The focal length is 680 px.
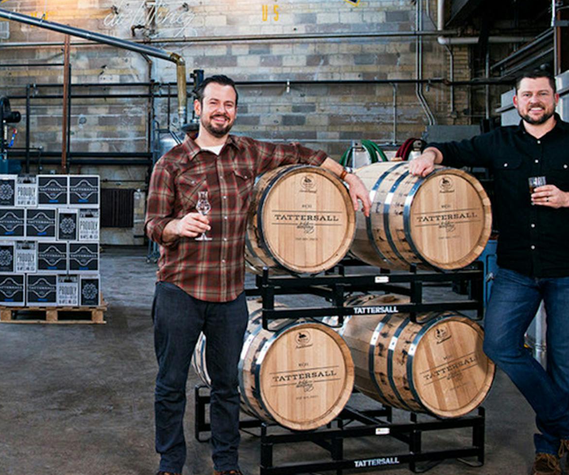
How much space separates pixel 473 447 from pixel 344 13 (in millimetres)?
12017

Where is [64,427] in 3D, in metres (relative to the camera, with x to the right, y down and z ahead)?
(-1.30, 1.12, 4.08)

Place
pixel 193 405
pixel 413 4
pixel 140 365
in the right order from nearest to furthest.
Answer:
pixel 193 405
pixel 140 365
pixel 413 4

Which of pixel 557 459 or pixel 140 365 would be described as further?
pixel 140 365

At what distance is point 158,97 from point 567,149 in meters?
12.5

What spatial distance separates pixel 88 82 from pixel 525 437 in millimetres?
13284

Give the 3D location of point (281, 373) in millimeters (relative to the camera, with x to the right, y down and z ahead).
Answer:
(-13, 647, 3264)

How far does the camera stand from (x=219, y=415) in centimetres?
319

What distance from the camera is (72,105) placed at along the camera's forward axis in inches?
596

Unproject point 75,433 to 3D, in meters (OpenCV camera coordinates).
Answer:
(-1.21, 1.13, 4.00)

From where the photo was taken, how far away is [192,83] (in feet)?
48.3

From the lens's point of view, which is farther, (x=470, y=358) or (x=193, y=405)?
(x=193, y=405)

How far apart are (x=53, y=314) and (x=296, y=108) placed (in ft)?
27.2

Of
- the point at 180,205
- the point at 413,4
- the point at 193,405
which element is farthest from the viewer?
the point at 413,4

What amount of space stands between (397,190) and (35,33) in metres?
14.0

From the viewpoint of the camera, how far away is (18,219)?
720 centimetres

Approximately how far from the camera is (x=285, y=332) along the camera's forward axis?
10.7 ft

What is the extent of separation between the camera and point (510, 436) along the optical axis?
3.98 m

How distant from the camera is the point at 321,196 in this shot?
3.29 m

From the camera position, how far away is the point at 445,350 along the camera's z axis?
11.2 feet

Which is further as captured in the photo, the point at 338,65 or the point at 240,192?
the point at 338,65

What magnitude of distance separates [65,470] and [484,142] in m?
2.66

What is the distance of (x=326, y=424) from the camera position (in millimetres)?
3512
